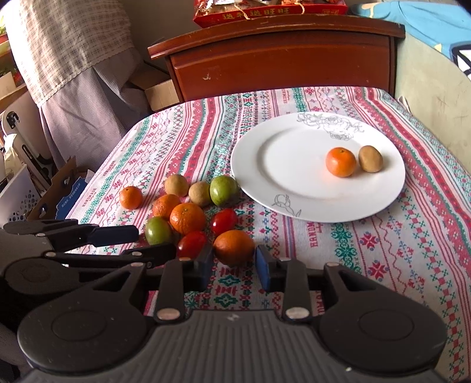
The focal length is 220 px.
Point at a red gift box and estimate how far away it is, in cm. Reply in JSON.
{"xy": [205, 19], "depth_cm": 44.1}
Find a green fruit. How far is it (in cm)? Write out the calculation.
Location: (223, 188)
Opposite edges: (219, 175), (227, 203)
Span in pixels = √((227 - 219)² + (203 - 175)²) = 29 px
Physical span ≈ 2.9 cm
Depth = focal length · physical span / span in pixels = 220 · 2.9 / 29 = 22.0 cm
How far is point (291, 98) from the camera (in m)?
0.366
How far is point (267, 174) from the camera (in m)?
0.237
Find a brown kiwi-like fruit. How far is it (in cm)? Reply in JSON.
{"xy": [370, 158], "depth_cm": 19.3}
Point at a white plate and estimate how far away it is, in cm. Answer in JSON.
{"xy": [278, 160], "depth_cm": 25.3}
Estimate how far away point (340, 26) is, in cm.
25.4
